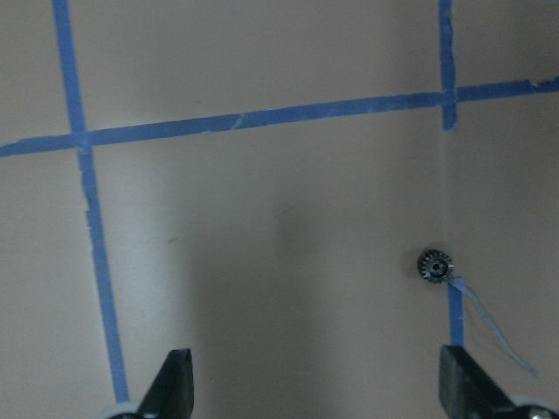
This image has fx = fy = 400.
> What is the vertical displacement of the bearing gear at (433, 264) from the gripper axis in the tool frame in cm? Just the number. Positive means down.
-0.6
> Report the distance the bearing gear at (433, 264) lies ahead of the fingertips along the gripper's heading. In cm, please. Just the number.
12.3
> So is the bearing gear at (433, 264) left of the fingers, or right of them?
right
